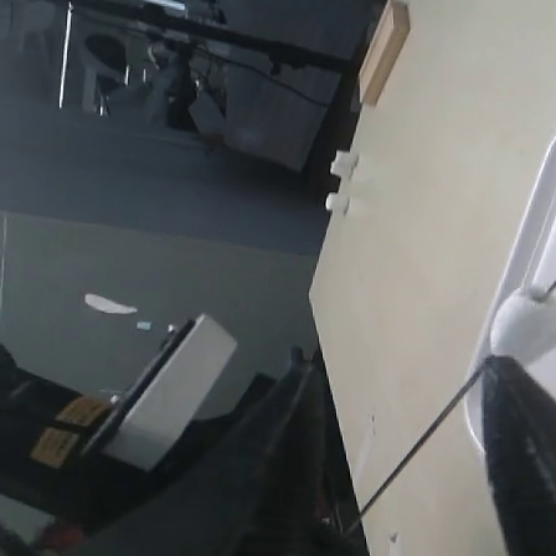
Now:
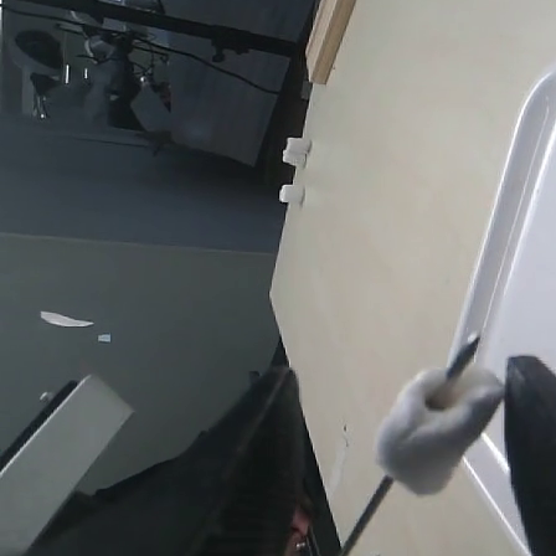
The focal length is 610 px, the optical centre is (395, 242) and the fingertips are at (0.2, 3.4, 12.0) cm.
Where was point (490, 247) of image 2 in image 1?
[513, 268]
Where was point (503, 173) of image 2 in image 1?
[528, 204]
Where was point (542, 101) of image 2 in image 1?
out of view
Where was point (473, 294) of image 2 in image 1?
[495, 308]
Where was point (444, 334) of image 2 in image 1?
[470, 339]
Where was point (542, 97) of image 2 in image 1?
out of view
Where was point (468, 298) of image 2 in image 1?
[491, 311]
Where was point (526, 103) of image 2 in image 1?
[552, 144]
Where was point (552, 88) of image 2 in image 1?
out of view
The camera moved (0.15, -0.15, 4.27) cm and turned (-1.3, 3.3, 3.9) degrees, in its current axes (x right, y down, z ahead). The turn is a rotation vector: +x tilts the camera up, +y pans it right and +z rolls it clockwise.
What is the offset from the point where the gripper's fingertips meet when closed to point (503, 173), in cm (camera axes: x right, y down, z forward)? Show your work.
Match in image 1: (528, 204)
Lens distortion: small, but there's too little parallax to triangulate reliably
Depth by eye ≈ 29.1 cm
Right of the camera = (x - centre x) · depth / focal length = (503 - 395) · 29.1 / 610 = 5.2 cm
Down from the camera = (y - centre y) · depth / focal length = (173 - 242) · 29.1 / 610 = -3.3 cm
Offset = (right, down, depth) - fingertips = (5.2, -3.3, 29.1) - (0.2, 3.4, 12.0) = (5.0, -6.7, 17.1) cm
Between the fingers? no
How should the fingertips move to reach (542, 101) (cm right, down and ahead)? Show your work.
Match in image 1: out of view, so can't triangulate
Depth by eye ≈ 27.1 cm
Right of the camera = (x - centre x) · depth / focal length = (542 - 395) · 27.1 / 610 = 6.5 cm
Down from the camera = (y - centre y) · depth / focal length = (101 - 242) · 27.1 / 610 = -6.3 cm
Offset = (right, down, depth) - fingertips = (6.5, -6.3, 27.1) - (0.2, 3.4, 12.0) = (6.3, -9.7, 15.1) cm
Between the fingers? no
